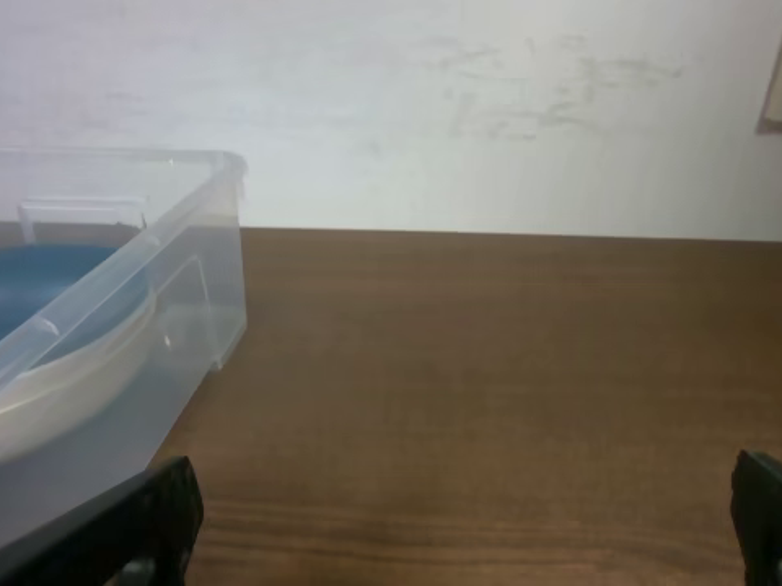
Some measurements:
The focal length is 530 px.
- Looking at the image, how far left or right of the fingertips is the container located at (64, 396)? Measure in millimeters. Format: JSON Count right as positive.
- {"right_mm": -170}
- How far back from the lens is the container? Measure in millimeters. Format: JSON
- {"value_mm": 228}
